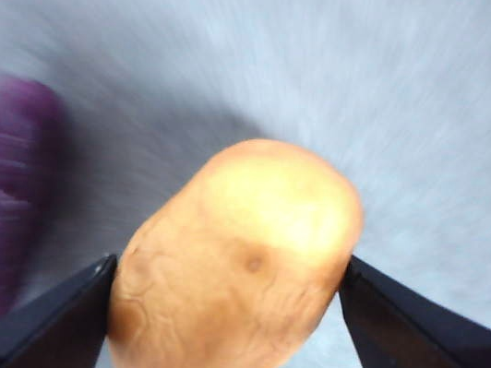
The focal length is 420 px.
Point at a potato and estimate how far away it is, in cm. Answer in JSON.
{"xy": [229, 276], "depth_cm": 10.7}
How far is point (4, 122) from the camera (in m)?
0.172
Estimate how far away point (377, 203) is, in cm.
19.0
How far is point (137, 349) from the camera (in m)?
0.113
